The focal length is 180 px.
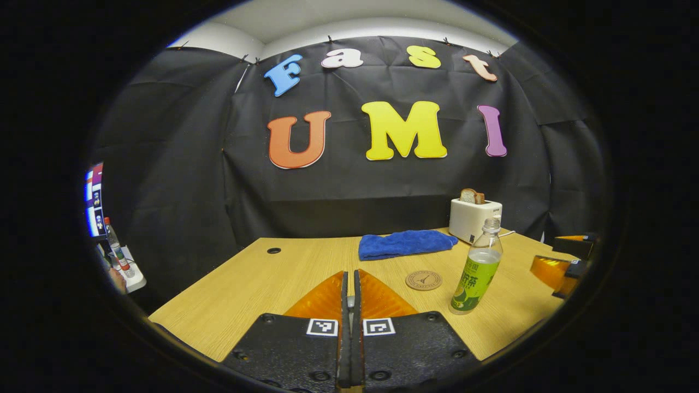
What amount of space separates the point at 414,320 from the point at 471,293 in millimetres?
227

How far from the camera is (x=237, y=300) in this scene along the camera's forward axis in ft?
0.867

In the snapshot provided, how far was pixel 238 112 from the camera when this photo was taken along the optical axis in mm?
689

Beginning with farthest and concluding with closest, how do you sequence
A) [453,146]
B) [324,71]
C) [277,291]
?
[324,71]
[453,146]
[277,291]

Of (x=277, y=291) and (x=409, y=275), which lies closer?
(x=277, y=291)

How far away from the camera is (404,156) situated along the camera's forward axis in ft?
2.142

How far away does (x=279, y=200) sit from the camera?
0.717 metres

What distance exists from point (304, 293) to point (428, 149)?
2.314 ft

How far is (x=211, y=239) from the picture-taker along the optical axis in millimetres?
606

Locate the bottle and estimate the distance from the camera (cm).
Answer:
(475,273), 18.0 cm

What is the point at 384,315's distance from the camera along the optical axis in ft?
0.242

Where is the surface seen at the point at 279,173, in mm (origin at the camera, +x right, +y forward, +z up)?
(-300, 715, 137)

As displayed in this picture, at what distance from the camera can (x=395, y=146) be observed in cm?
65.7

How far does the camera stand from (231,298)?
10.42 inches

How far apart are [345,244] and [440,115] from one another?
2.423 ft

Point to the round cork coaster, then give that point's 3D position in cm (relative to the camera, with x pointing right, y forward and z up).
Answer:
(424, 280), at (17.6, 34.1, -21.0)

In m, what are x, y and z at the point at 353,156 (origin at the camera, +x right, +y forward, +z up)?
(0.021, 0.685, 0.205)

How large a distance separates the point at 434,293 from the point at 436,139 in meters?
0.640

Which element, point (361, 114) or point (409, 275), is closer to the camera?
point (409, 275)
